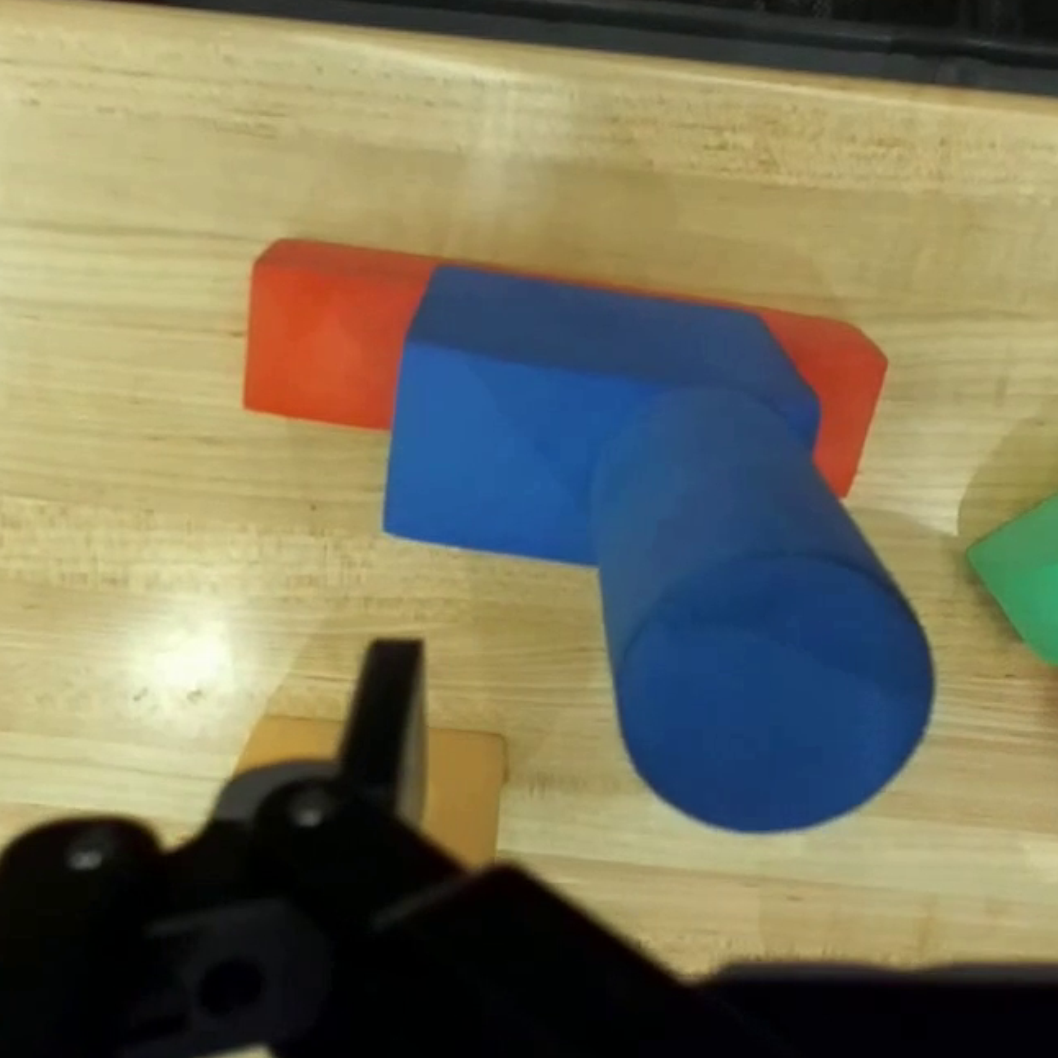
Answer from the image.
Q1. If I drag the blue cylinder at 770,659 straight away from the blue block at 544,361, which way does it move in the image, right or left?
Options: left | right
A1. right

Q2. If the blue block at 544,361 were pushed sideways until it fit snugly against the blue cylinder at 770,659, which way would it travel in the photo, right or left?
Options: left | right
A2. right

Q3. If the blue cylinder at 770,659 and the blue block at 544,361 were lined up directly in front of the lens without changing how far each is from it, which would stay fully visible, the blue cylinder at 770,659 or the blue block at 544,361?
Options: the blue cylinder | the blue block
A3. the blue cylinder

